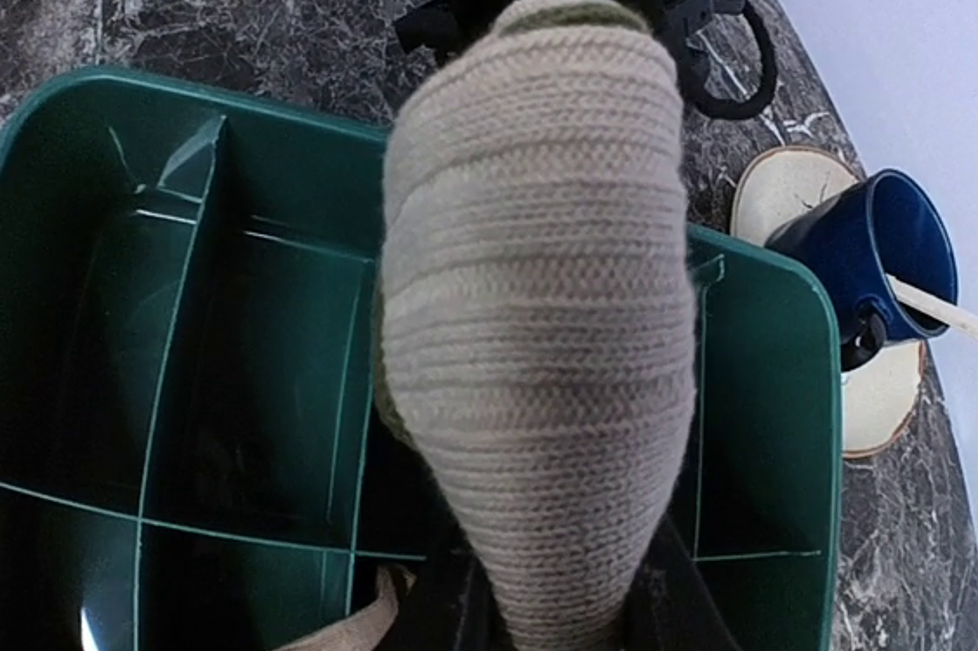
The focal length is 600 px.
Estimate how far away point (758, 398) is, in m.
0.250
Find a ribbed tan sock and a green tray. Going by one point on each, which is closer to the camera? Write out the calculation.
Ribbed tan sock: at (539, 301), depth ~ 6.1 cm
Green tray: at (211, 492), depth ~ 18.7 cm
Depths: 6.1 < 18.7
Closer to the camera: ribbed tan sock
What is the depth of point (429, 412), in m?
0.066
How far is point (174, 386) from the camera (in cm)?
16.1
